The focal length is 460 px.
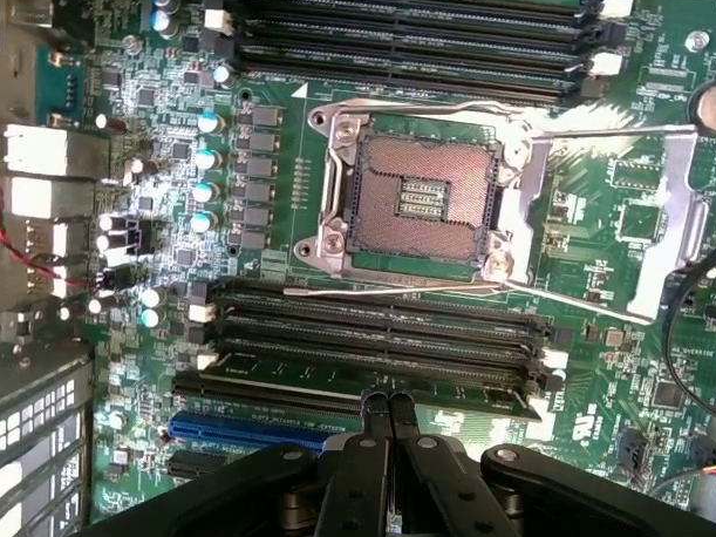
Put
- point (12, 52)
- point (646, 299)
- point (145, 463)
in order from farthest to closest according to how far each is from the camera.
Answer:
1. point (145, 463)
2. point (12, 52)
3. point (646, 299)

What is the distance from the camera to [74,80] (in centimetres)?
19.3

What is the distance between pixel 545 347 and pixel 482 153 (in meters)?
0.084

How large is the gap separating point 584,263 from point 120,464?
9.32 inches

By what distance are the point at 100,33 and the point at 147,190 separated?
68mm

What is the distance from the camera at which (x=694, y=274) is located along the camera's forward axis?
6.98 inches

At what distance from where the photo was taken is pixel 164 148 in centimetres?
19.9

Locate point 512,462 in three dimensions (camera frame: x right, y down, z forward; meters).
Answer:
(0.033, 0.042, 0.099)

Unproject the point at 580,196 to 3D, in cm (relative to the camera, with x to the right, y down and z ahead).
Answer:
(9.3, -3.0, 19.3)

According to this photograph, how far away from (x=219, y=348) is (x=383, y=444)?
0.116 metres

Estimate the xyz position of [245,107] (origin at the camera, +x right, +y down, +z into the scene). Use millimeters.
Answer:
(-48, -68, 195)

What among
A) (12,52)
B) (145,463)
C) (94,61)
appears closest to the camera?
(12,52)

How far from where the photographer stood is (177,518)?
0.077 metres

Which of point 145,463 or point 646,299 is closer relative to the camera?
point 646,299

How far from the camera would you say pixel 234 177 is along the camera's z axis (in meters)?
0.199

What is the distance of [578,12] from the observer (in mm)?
180

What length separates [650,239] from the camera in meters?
0.194

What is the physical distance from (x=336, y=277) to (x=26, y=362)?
13.5 centimetres

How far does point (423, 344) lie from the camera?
20.4 cm

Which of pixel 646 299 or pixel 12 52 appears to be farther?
pixel 12 52

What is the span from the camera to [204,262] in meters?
0.206

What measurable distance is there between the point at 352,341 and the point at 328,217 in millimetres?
55

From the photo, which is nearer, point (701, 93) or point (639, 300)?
point (639, 300)
